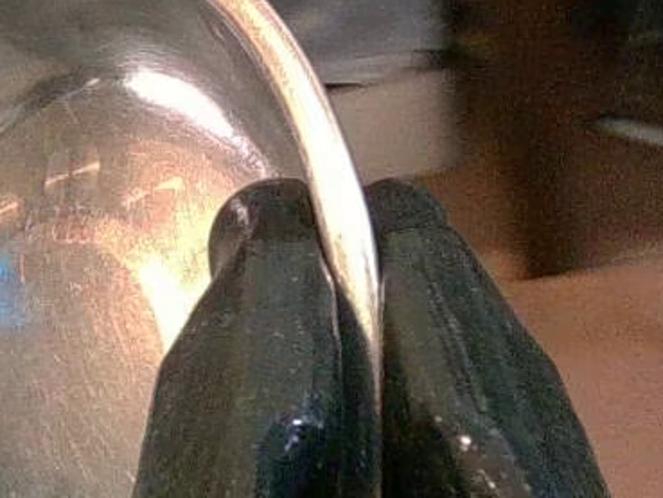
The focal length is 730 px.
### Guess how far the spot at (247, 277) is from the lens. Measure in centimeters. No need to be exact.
Depth: 7 cm.

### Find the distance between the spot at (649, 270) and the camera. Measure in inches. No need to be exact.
Estimated at 35 in.

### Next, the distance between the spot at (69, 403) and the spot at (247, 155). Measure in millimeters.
Around 57 mm.

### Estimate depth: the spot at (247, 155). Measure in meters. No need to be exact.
Its depth is about 0.12 m.

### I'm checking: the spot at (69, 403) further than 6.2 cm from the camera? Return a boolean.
True

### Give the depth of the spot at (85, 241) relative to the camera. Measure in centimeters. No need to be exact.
Somewhere near 14 cm.

